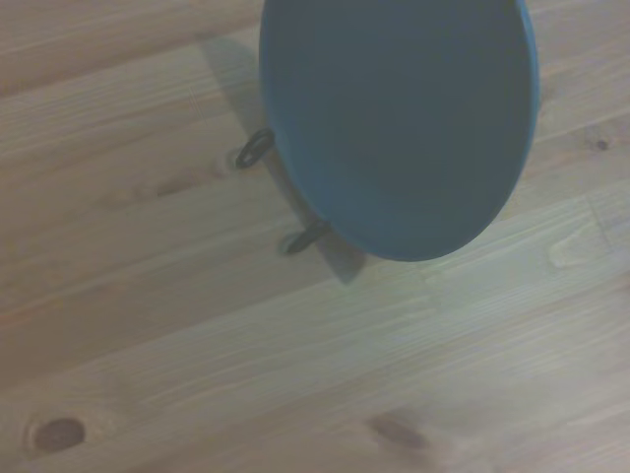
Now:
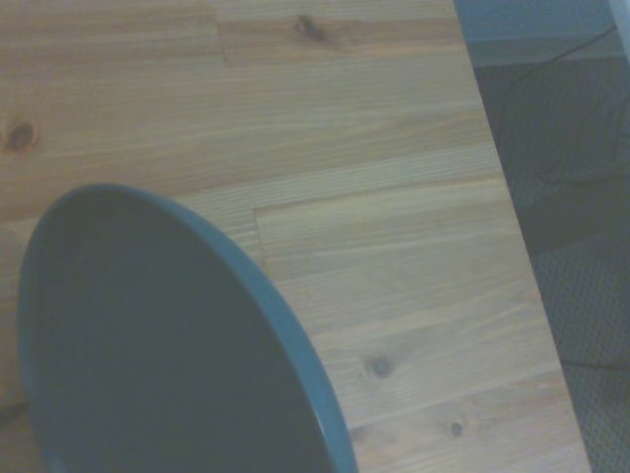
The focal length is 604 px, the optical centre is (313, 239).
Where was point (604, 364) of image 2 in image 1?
out of view
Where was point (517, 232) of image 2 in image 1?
out of view
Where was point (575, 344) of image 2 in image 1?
out of view
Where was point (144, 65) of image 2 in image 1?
out of view
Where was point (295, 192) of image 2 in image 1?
out of view
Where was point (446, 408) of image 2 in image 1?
[591, 130]
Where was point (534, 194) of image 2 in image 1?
out of view
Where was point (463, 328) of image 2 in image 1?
[597, 69]
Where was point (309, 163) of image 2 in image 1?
out of view
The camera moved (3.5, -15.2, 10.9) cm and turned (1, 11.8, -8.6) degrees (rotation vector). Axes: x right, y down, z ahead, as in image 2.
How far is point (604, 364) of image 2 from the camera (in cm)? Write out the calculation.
Match in image 1: out of view, so can't triangulate
Estimated depth: about 124.8 cm
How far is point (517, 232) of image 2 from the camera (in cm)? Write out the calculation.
Match in image 1: out of view, so can't triangulate
Estimated depth: about 41.9 cm
